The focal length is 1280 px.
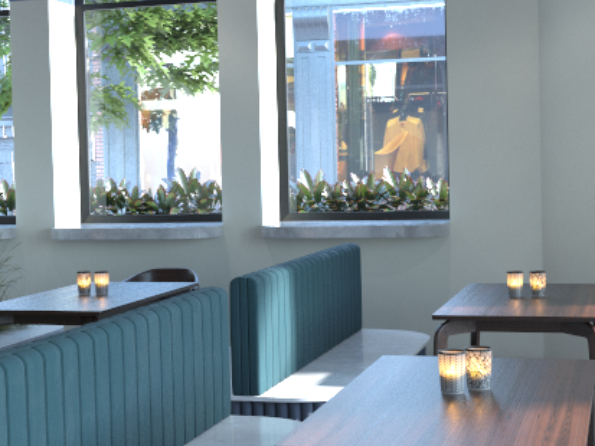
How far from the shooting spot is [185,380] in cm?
442

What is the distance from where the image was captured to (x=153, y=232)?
8.82 m

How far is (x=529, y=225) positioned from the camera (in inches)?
335

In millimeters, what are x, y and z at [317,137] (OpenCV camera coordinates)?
(142, -624, 9322)

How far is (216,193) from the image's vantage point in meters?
9.53

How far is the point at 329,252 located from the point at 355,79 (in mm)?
2761

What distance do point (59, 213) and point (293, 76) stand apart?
200 cm

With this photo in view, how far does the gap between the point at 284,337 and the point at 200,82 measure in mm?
4146

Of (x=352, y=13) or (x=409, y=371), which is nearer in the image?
(x=409, y=371)

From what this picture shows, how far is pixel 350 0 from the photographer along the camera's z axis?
921 cm

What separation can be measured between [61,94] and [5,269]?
54.5 inches

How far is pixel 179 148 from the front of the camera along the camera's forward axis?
9.58m

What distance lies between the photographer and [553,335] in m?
8.43

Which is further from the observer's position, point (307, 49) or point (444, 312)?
point (307, 49)

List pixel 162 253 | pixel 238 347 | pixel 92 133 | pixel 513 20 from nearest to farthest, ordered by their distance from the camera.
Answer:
pixel 238 347 < pixel 513 20 < pixel 162 253 < pixel 92 133

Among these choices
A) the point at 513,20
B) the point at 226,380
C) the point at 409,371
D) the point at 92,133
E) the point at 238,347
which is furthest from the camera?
the point at 92,133

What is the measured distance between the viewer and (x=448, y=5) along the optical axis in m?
8.56

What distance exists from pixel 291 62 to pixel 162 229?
1604 millimetres

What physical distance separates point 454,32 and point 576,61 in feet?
2.82

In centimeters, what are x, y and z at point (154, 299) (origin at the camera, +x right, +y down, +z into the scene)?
(-79, 43, 704)

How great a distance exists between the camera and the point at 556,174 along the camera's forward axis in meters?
8.34

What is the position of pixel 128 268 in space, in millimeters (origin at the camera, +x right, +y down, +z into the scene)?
(-1223, 329, 9202)

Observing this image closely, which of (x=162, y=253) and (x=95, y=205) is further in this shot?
(x=95, y=205)
